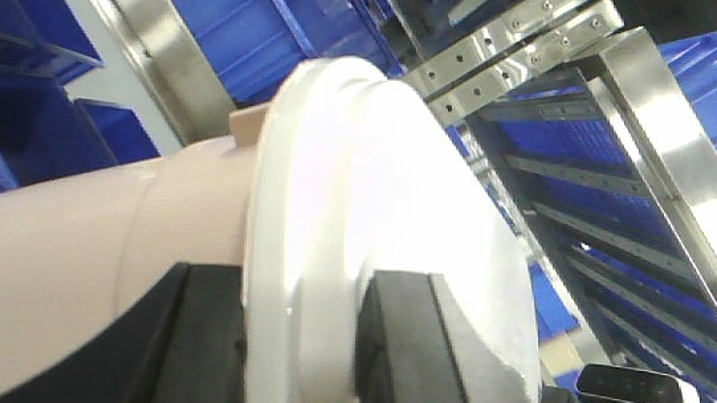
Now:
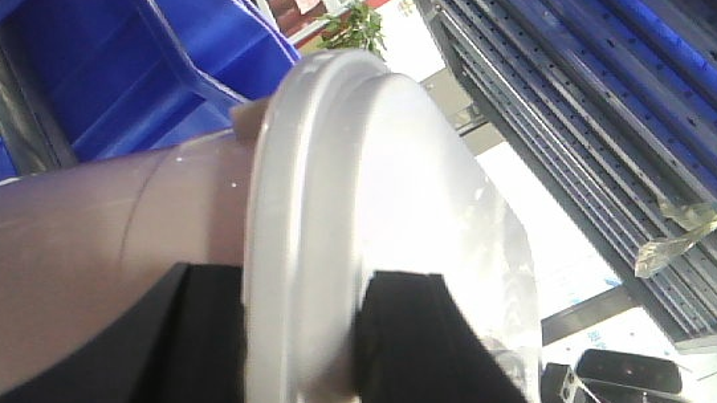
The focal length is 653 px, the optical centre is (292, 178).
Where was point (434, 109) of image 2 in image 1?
[422, 110]
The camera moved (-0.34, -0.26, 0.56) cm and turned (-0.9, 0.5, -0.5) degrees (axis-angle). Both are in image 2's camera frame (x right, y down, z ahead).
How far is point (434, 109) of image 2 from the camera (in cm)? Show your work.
Match in image 1: (422, 110)
Lens distortion: small
Corrected for the turn = (422, 110) rotated by (0.9, -0.5, 0.5) degrees = (417, 101)
Shift in x = 417 - 434 = -17 px
Pixels from centre = 417 - 292 = 125 px
Depth = (focal length · move right - pixels from centre · move ahead) / shift = (653 · (-0.34) - 125 · 0.56) / (-17) = (-222.02 - 70) / (-17) = -292.02 / (-17) = 17.2 cm
